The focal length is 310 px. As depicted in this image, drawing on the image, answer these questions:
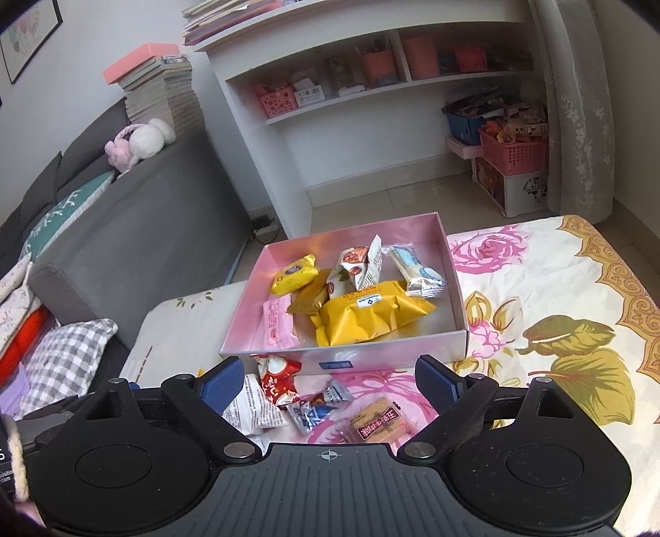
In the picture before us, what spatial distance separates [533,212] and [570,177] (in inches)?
10.58

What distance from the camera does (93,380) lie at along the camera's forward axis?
0.393 metres

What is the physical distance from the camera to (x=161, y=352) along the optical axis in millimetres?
402

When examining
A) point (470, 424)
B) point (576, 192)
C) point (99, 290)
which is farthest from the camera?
point (576, 192)

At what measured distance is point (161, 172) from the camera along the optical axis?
697mm

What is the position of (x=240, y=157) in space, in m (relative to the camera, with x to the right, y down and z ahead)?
(-0.343, -0.489, 1.067)

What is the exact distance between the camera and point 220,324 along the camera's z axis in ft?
1.339

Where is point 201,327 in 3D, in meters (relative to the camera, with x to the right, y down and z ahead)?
(-0.185, 0.060, 0.413)

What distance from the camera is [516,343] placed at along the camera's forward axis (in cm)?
25.2

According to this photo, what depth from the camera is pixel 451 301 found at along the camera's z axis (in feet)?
1.005

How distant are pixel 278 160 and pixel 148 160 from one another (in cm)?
41.5

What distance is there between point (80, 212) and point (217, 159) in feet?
1.812

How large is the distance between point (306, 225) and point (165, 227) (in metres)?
0.537

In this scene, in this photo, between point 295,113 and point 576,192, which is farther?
point 295,113

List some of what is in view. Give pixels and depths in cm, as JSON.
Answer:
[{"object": "floral cloth", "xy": [537, 289], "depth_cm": 28.5}, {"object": "open pink box", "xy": [453, 264], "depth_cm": 29.2}, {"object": "white packet", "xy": [258, 407], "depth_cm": 25.7}, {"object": "large yellow packet", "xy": [367, 318], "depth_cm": 28.8}]

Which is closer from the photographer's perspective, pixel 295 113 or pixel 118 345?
pixel 118 345

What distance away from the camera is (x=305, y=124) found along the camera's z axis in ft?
3.394

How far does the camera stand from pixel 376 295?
0.290 meters
